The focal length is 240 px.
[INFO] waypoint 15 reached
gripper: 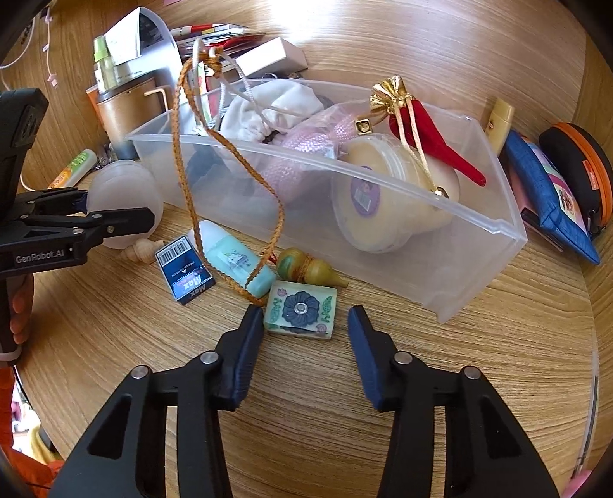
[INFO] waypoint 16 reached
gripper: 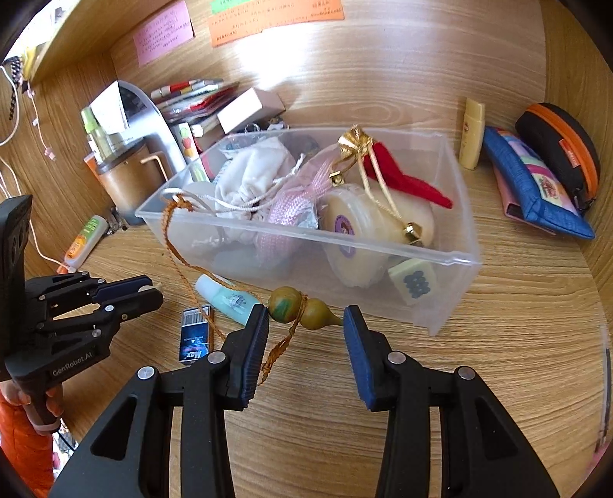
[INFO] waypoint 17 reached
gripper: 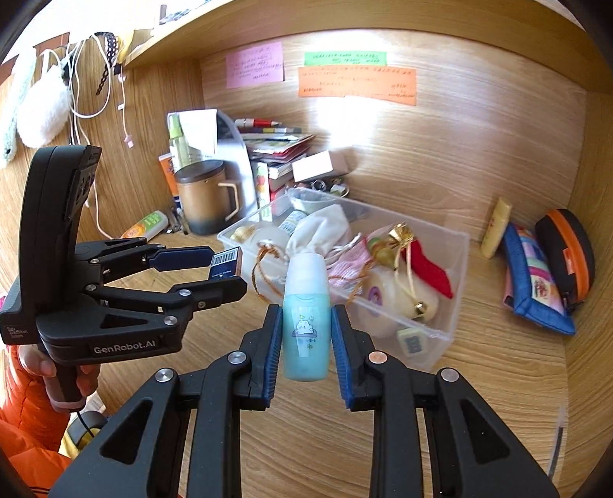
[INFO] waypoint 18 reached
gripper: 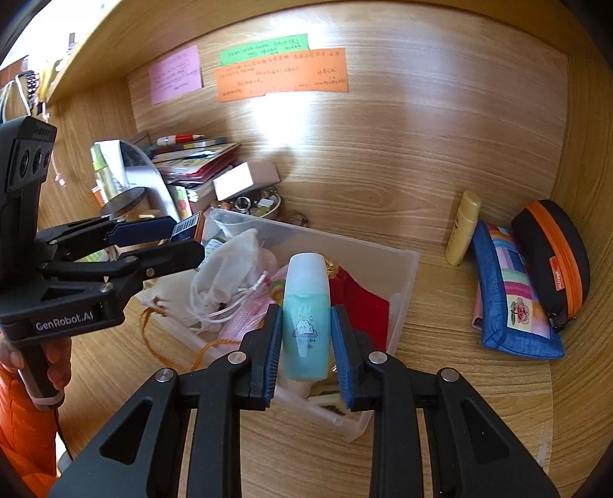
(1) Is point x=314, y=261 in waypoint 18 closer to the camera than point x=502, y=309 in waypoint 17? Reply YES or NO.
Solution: YES
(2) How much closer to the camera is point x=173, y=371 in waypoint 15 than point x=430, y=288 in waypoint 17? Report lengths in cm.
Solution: 13.6cm
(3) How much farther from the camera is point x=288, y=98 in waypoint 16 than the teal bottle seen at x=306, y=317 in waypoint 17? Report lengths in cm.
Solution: 20.4cm
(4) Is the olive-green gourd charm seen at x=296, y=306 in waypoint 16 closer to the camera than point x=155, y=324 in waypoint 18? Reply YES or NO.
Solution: YES
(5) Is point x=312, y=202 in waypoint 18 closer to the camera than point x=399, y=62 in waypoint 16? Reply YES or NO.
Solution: NO
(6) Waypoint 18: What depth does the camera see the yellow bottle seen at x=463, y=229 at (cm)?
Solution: approx. 25.7cm
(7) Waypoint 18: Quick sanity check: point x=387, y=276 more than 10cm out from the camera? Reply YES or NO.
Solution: YES
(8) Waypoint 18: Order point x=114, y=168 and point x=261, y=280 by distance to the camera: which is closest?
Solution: point x=261, y=280
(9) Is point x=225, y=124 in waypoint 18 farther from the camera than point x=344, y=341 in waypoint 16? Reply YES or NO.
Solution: YES
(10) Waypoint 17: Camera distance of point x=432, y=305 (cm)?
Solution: approx. 19.9cm
